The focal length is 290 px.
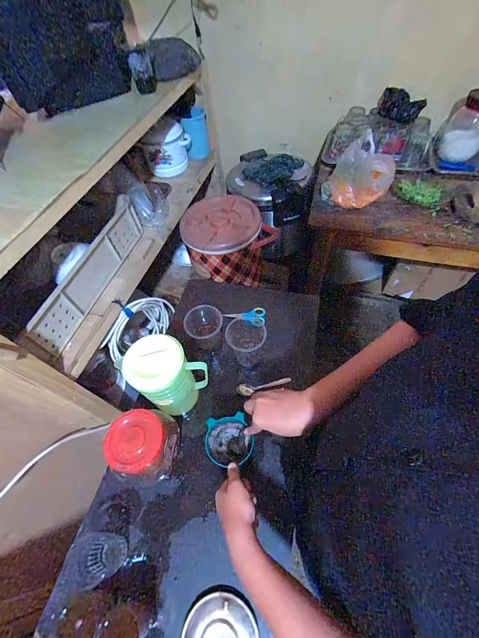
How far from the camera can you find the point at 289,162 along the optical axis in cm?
116.8

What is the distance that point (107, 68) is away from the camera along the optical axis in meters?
0.90

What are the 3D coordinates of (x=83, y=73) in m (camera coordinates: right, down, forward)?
(-0.491, -0.772, 0.902)

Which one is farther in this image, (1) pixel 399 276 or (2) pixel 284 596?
(1) pixel 399 276

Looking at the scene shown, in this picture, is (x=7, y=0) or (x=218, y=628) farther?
(x=7, y=0)

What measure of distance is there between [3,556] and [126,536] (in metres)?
0.46

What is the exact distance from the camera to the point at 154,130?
112.6cm

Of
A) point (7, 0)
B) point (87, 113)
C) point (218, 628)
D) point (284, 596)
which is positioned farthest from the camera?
point (87, 113)

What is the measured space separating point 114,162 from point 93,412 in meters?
0.96

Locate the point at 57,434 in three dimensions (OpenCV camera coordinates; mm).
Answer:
(-530, 335, 835)

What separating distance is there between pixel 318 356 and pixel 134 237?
85.0 cm

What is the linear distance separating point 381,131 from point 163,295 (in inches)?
45.66

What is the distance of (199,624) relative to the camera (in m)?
0.46

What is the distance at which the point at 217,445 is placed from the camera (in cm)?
53.6

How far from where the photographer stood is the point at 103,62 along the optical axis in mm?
891

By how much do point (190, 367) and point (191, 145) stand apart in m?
1.14

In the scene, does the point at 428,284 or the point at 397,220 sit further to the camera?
the point at 428,284

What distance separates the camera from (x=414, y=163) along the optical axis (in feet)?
3.49

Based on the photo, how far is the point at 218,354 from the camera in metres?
0.75

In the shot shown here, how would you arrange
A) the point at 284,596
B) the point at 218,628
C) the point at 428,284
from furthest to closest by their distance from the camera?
the point at 428,284 → the point at 218,628 → the point at 284,596

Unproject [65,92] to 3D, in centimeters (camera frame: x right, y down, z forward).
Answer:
(-56.1, -73.0, 92.4)

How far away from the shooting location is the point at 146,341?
54.0 cm

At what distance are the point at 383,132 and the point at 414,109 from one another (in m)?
0.13
